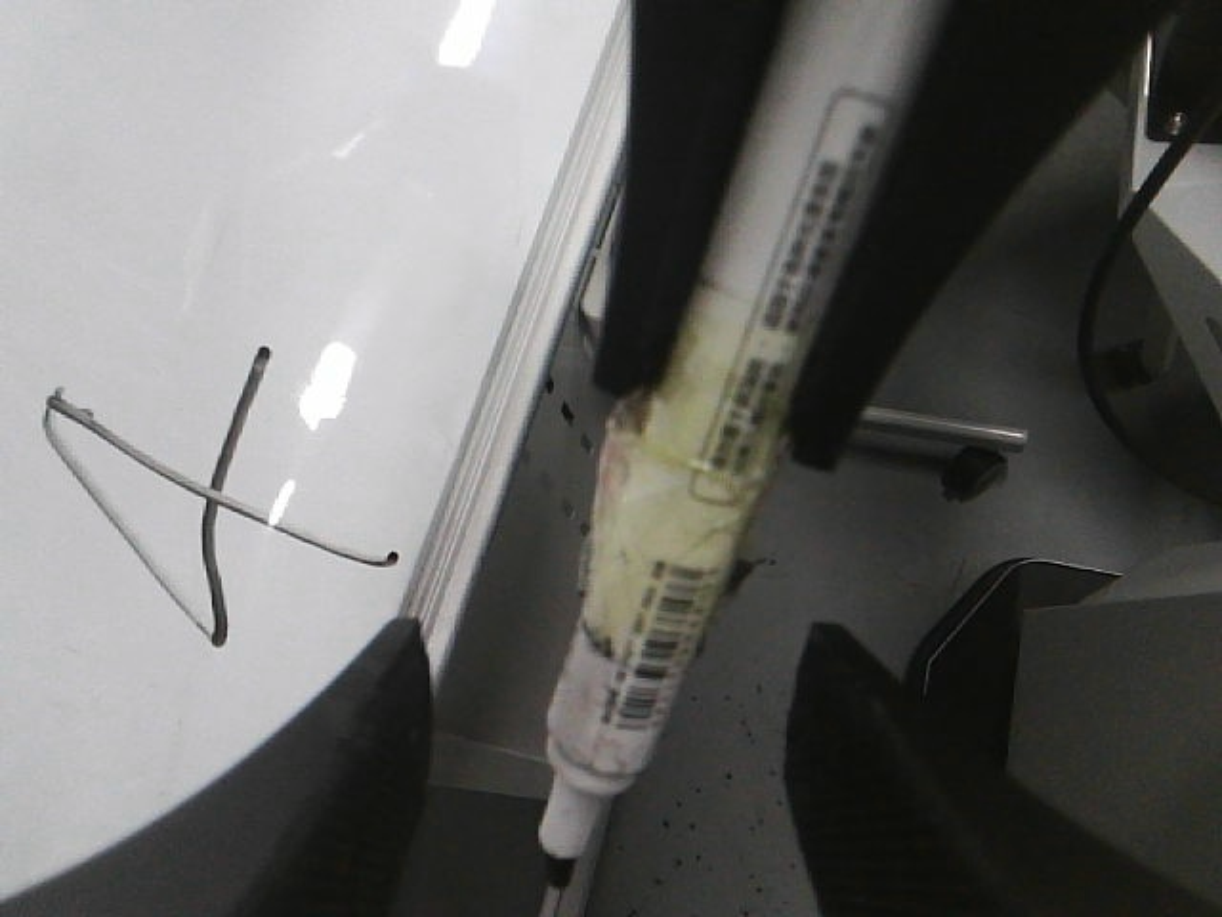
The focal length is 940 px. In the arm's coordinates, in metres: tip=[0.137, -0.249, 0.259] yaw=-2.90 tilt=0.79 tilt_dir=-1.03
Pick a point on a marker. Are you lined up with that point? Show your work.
Marker: at (699, 459)
Spot straight below the gripper: (608, 688)
Offset right in the picture ≈ 0.018 m
Offset up in the picture ≈ 0.017 m
Picture right, in the arm's axes = (cos(yaw), sin(yaw)) = (cos(-2.90), sin(-2.90)) = (-0.971, -0.239)
Picture up, in the arm's axes = (-sin(yaw), cos(yaw)) = (0.239, -0.971)
Move = offset right × picture right + offset up × picture up = 0.018 × (-0.971, -0.239) + 0.017 × (0.239, -0.971) = (-0.013, -0.021) m
Target = tip + move = (0.137, -0.249) + (-0.013, -0.021) = (0.124, -0.270) m
Length of the move = √((-0.013)² + (-0.021)²) = 0.025 m
Lined up (within 0.02 m)? 0.025 ≥ 0.02, so no
